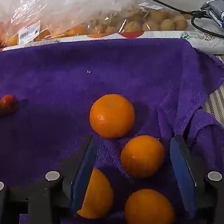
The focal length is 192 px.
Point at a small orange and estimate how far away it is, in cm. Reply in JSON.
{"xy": [142, 155], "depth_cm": 12.8}
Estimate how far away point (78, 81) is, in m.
0.228
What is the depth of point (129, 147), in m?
0.135
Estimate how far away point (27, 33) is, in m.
0.303
